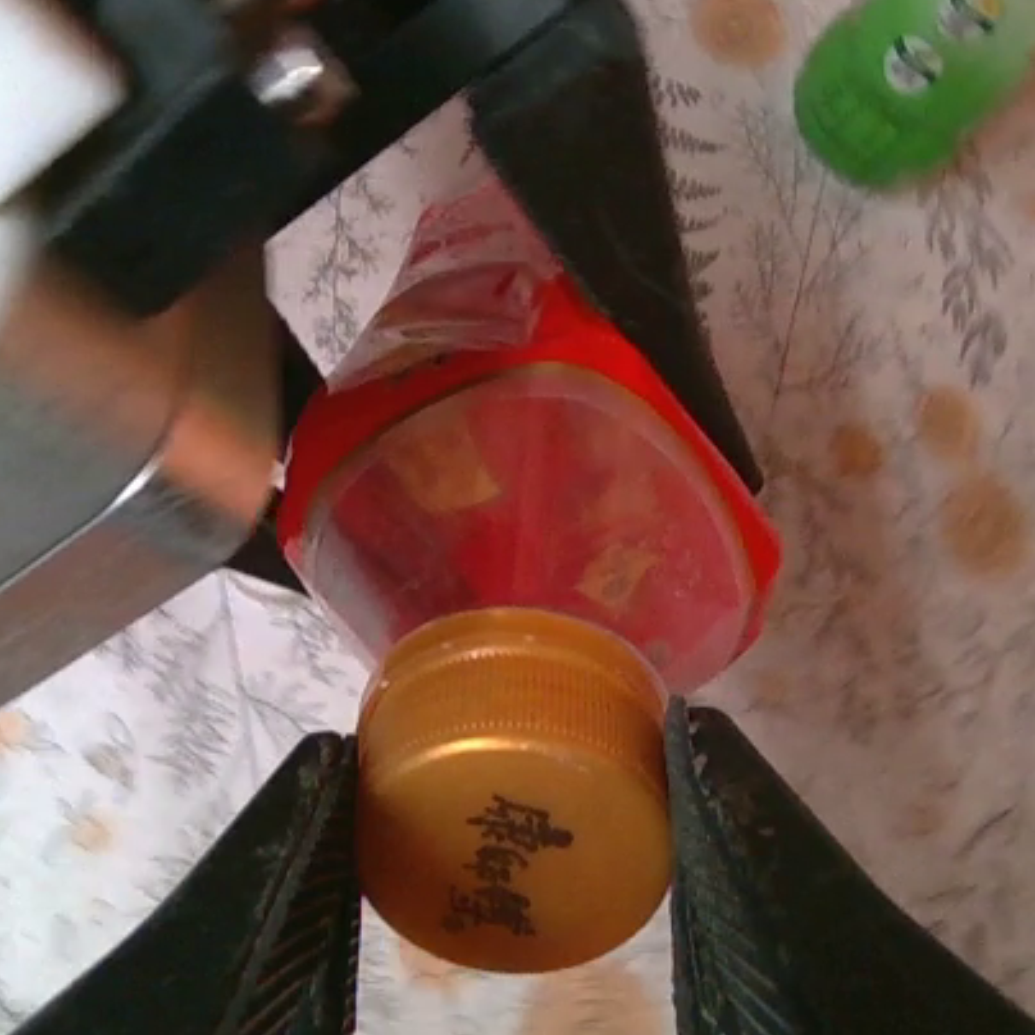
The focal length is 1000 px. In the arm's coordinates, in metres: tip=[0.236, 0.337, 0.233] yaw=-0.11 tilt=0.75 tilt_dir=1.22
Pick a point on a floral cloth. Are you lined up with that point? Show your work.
Floral cloth: pixel (1013, 380)
Where the gripper would land if lowered straight down: (345, 719)
Offset right in the image ≈ 0.249 m
Offset up in the image ≈ 0.120 m
Image right, in the arm's axes = (cos(yaw), sin(yaw)) = (cos(-0.11), sin(-0.11)) = (0.994, -0.110)
Image up, in the arm's axes = (-sin(yaw), cos(yaw)) = (0.110, 0.994)
Move = offset right × image right + offset up × image up = 0.249 × (0.994, -0.110) + 0.120 × (0.110, 0.994) = (0.261, 0.092) m
Target = tip + move = (0.236, 0.337) + (0.261, 0.092) = (0.497, 0.429) m
Length of the move = √(0.261² + 0.092²) = 0.277 m
Lined up (within 0.02 m)? 0.277 ≥ 0.02, so no
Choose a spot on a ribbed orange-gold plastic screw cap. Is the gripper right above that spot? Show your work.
Ribbed orange-gold plastic screw cap: pixel (513, 810)
Where the gripper would land if lowered straight down: (345, 719)
Offset right in the image ≈ -0.002 m
Offset up in the image ≈ -0.003 m
Image right, in the arm's axes = (cos(yaw), sin(yaw)) = (cos(-0.11), sin(-0.11)) = (0.994, -0.110)
Image up, in the arm's axes = (-sin(yaw), cos(yaw)) = (0.110, 0.994)
Move = offset right × image right + offset up × image up = -0.002 × (0.994, -0.110) + (-0.003) × (0.110, 0.994) = (-0.002, -0.003) m
Target = tip + move = (0.236, 0.337) + (-0.002, -0.003) = (0.234, 0.334) m
Length of the move = √((-0.002)² + (-0.003)²) = 0.004 m
Lined up (within 0.02 m)? 0.004 < 0.02, so yes
